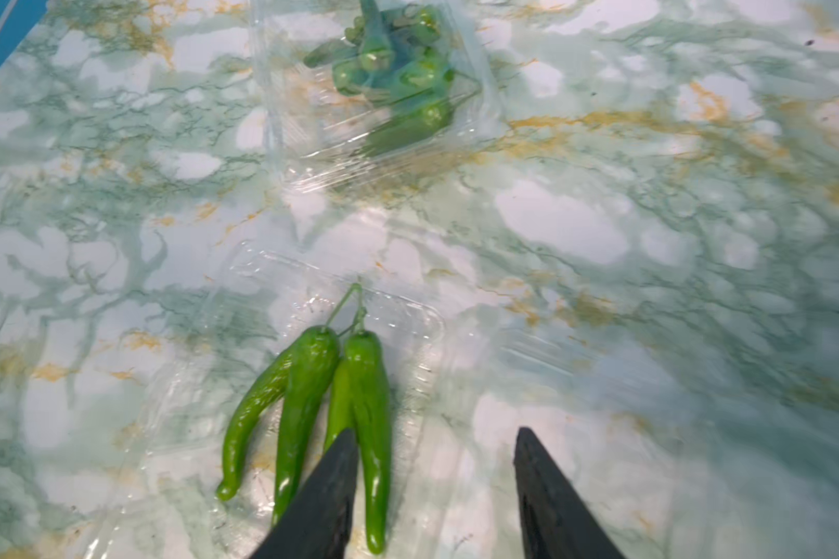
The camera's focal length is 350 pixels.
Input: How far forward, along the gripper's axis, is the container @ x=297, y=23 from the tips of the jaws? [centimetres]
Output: Around 30.7 centimetres to go.
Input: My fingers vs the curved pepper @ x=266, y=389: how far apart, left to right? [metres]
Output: Should be 0.092 metres left.
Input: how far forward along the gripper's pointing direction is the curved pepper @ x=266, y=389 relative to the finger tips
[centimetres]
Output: Still 8.2 centimetres.
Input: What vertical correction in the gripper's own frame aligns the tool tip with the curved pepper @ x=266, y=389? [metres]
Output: You'd move 0.069 metres down.
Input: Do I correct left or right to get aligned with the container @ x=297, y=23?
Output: Left, judging by the image.
